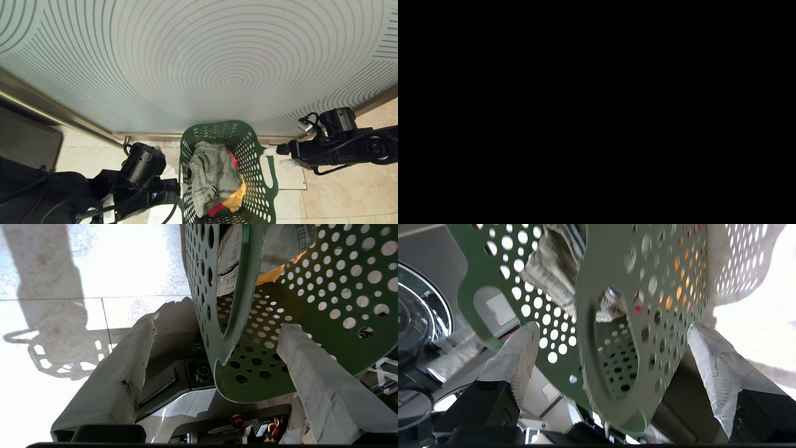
Where along the depth axis is the point at (554, 241), counting from the camera? Reply in plain English. About 33.9 centimetres.
What distance is the point at (681, 424) from the camera at? Reply in plain English. It's roughly 40.6 centimetres from the lens.
How far away does the point at (785, 330) sit from the point where this was shot? Reply in plain English. 36.7 centimetres from the camera.
For the log: distance between the point at (747, 265) and the point at (743, 279)? Reply in plain English. My estimate is 2.5 centimetres.
Q: distance between the point at (768, 289) and the point at (681, 424)? Reply in plain English. Roughly 29.6 centimetres in a straight line.
Range to the point at (526, 278)? Reply in plain English. 34.7 centimetres from the camera.
Work out how far the point at (743, 279) is from the camera's viewpoint. Reply in plain English. Estimated at 36.0 centimetres.
what depth is the point at (747, 265) at
Reply in plain English. That's 34.5 centimetres.
